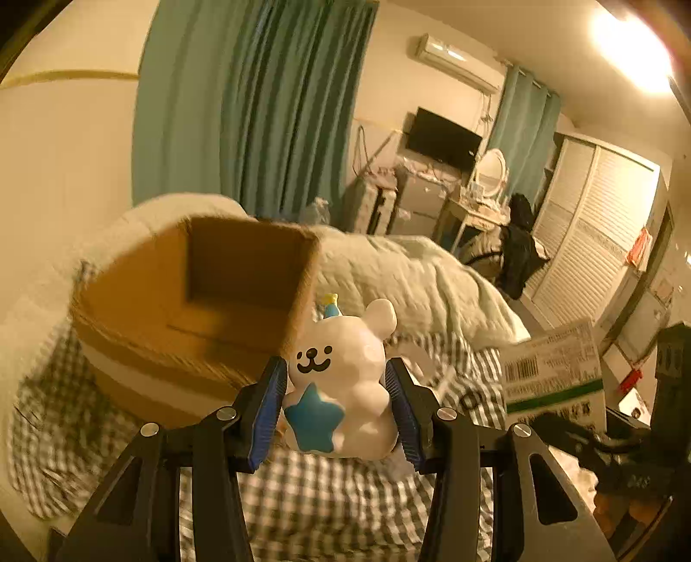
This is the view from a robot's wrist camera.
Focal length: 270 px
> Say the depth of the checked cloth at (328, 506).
Estimated at 0.21 metres.
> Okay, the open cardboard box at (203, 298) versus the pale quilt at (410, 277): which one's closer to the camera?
That's the open cardboard box.
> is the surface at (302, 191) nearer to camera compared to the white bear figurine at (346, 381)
no
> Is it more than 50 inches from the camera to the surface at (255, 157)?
yes
